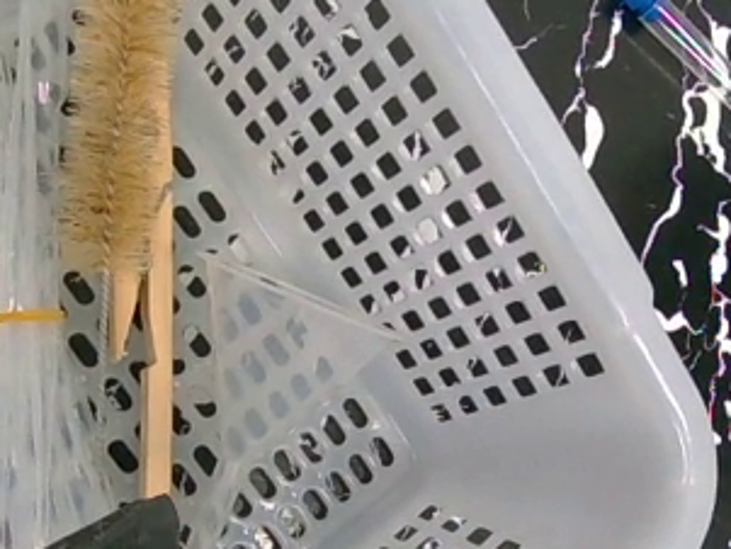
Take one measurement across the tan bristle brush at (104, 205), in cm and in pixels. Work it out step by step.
Real size ≈ 2.9 cm
Opposite edges: (64, 205), (171, 207)
Size in the image = √((171 - 64)² + (207 - 205)²) = 107 px
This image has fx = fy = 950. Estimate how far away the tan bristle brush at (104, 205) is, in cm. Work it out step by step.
Distance = focal length × real size / size in the image = 950 × 2.9 / 107 = 25.7 cm
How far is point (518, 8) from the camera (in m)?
0.352
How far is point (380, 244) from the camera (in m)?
0.278
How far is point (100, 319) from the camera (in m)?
0.277
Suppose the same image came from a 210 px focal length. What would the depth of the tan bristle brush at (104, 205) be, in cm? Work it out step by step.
Distance = focal length × real size / size in the image = 210 × 2.9 / 107 = 5.7 cm
